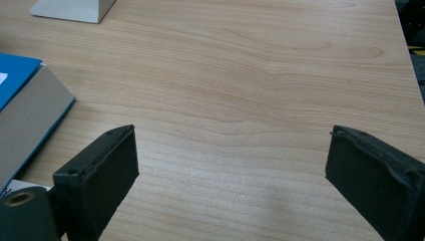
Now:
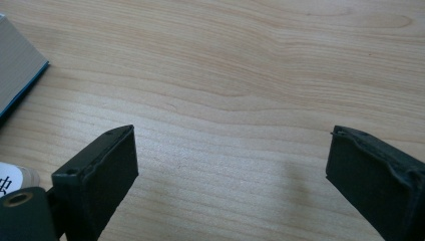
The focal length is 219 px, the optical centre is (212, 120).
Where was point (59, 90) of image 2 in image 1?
[85, 122]
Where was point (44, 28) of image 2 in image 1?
[70, 68]
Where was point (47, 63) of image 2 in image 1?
[74, 99]
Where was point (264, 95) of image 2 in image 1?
[259, 120]
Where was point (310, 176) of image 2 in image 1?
[301, 189]
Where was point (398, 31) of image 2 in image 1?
[371, 61]
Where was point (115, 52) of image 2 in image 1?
[131, 87]
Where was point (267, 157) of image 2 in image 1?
[263, 173]
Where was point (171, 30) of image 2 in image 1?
[178, 66]
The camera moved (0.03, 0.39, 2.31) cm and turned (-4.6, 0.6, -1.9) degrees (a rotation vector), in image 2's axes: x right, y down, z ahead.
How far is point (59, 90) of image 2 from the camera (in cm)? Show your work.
Same point in image 1: (85, 122)
Lens distortion: small
With the camera's turn undone = (85, 122) rotated by (4.6, -0.6, 1.9) degrees = (82, 100)
Parallax in x = 82 - 59 = 23 px
Pixels from centre = 82 - 212 = -130 px
Depth = (focal length * move right - pixels from centre * move ahead) / parallax = (219 * 0.03 - (-130) * 2.31) / 23 = (6.57 - (-300.3)) / 23 = 306.87 / 23 = 13.3 cm
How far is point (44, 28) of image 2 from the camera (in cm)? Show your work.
Same point in image 1: (70, 68)
Lens distortion: small
With the camera's turn undone = (70, 68) rotated by (4.6, -0.6, 1.9) degrees = (65, 44)
Parallax in x = 65 - 44 = 21 px
Pixels from centre = 65 - 212 = -147 px
Depth = (focal length * move right - pixels from centre * move ahead) / parallax = (219 * 0.03 - (-147) * 2.31) / 21 = (6.57 - (-339.57)) / 21 = 346.14 / 21 = 16.5 cm
